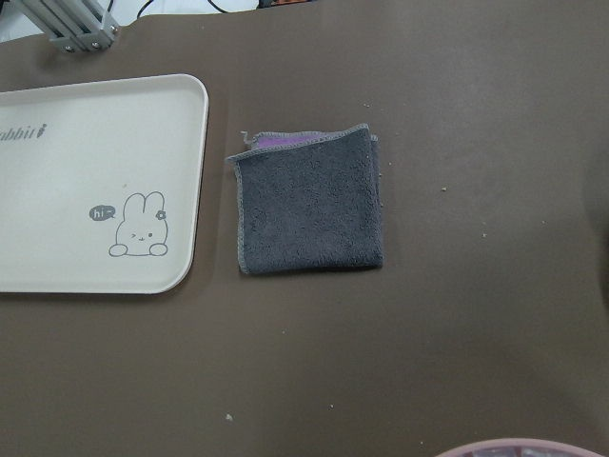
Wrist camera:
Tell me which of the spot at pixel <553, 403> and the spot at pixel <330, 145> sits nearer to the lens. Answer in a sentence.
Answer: It looks like the spot at pixel <553, 403> is nearer.
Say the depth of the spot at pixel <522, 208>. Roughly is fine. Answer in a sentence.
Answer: I'd estimate 35 cm.
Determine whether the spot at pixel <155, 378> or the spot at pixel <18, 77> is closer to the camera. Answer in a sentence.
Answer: I'd say the spot at pixel <155, 378>.
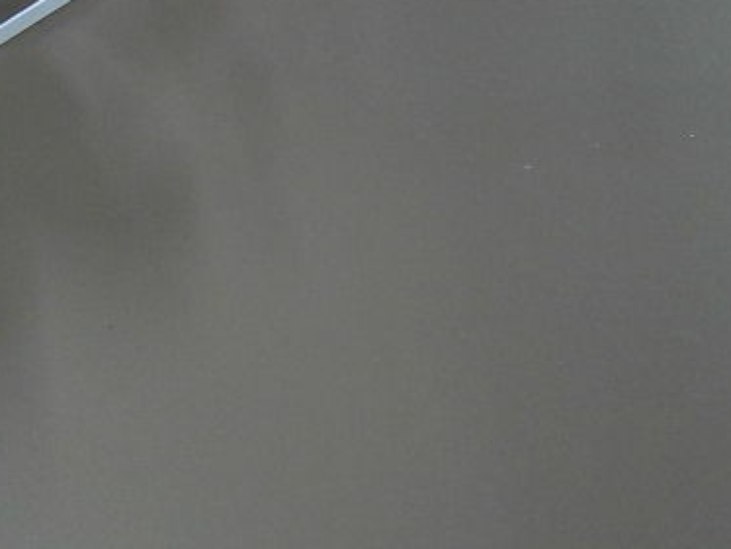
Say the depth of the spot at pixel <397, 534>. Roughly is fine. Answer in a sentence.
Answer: I'd estimate 40 cm.
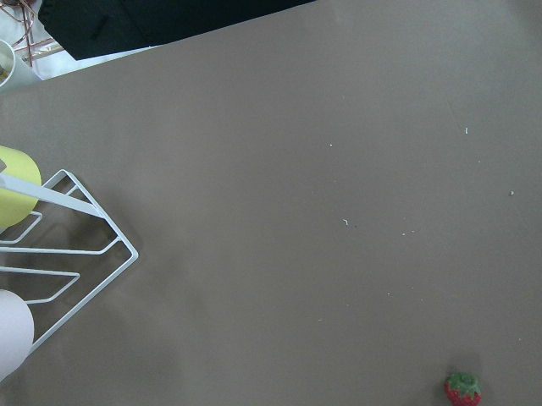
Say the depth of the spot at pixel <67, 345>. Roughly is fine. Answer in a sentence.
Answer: I'd estimate 41 cm.
